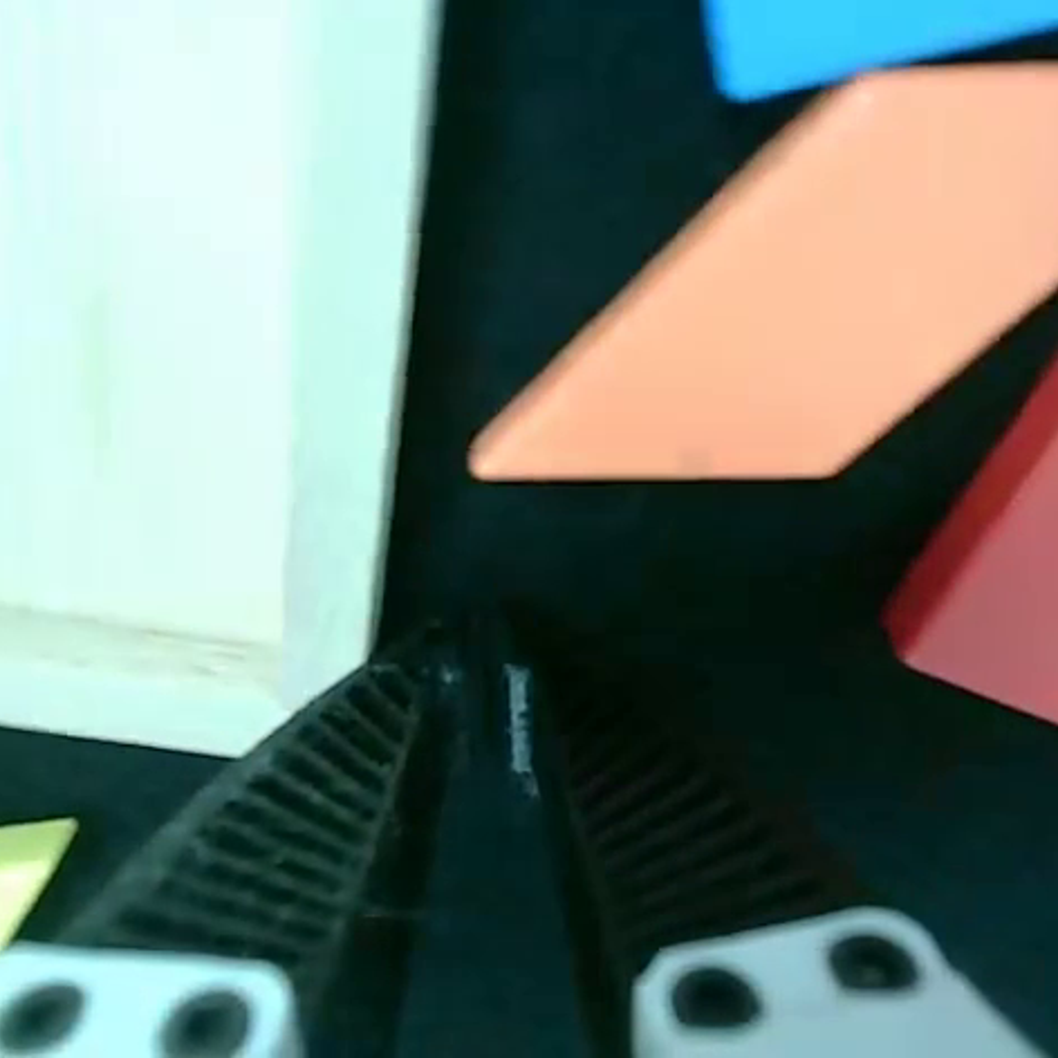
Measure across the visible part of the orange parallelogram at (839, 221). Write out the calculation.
Real span: about 2.8 cm
Edges: (772, 140), (960, 368)
Apparent span = sqrt((960 - 772)^2 + (368 - 140)^2) = 296 px
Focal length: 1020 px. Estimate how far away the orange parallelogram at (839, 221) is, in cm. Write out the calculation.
Distance from the camera = focal length * real span / apparent span = 1020 * 2.8 / 296 = 9.6 cm
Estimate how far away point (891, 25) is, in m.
0.087
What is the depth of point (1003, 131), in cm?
8.9
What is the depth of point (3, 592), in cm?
11.5
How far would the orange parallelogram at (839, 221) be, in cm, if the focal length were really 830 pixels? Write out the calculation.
Distance from the camera = focal length * real span / apparent span = 830 * 2.8 / 296 = 7.9 cm
